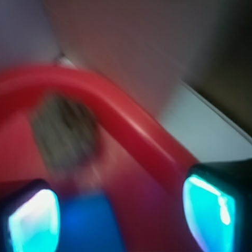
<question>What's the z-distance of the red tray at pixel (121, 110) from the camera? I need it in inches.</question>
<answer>~3.2 inches</answer>
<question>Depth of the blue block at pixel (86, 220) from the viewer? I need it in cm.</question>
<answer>~8.1 centimeters</answer>
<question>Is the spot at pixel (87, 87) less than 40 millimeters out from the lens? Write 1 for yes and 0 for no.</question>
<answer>0</answer>
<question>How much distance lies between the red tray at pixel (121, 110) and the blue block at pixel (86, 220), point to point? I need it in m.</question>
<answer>~0.055 meters</answer>
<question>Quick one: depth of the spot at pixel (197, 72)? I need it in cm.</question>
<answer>~10.2 centimeters</answer>
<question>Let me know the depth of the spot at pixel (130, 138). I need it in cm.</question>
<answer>~8.5 centimeters</answer>
